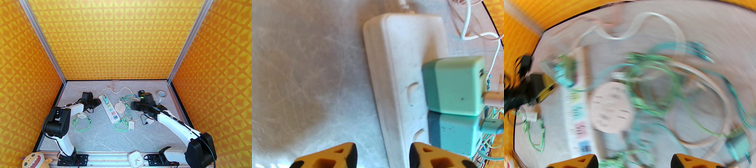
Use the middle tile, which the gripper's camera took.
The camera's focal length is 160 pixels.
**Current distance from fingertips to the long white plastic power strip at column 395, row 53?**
2.3 inches

